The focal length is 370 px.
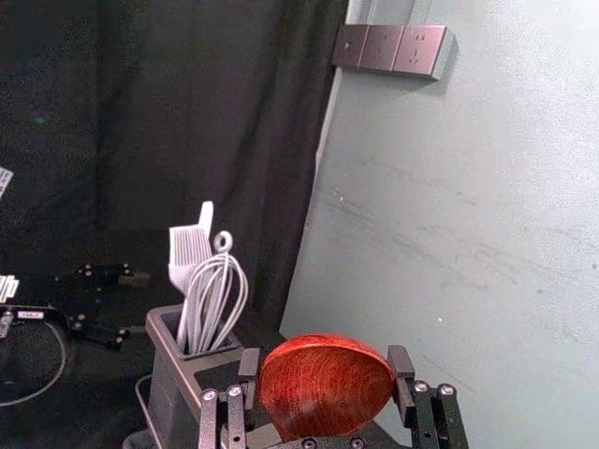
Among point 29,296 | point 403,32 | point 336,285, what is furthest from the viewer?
point 336,285

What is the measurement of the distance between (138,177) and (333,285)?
1.730 feet

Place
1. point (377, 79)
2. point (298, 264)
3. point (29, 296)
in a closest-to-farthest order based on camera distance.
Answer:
point (29, 296) → point (377, 79) → point (298, 264)

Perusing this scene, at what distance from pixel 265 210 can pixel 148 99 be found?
0.38 metres

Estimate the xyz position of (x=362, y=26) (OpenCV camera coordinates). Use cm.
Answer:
(13.6, -42.4, 78.1)

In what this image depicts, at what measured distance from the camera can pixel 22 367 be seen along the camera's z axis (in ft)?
1.40

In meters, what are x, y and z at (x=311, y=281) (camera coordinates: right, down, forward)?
(0.033, 0.149, 0.987)

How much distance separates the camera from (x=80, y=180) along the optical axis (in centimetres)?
74.6

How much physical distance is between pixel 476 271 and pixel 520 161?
0.21 metres

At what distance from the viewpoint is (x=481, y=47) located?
2.131 ft

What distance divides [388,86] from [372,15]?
0.529 ft

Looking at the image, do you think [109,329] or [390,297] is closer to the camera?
[109,329]

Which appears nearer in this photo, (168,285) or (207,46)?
(168,285)

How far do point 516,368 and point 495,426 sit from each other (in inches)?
4.83

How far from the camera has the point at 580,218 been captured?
560mm

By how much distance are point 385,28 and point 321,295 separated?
0.63 meters

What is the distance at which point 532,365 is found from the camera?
2.024 ft

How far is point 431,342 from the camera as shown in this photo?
0.74 metres

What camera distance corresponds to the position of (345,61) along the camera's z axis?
2.699 feet

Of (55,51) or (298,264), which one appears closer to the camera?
(55,51)

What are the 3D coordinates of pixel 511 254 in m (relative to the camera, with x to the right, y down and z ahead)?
(0.367, 0.051, 0.632)

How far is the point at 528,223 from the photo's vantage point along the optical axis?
0.61 meters

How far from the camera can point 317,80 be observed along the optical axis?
86.8 centimetres
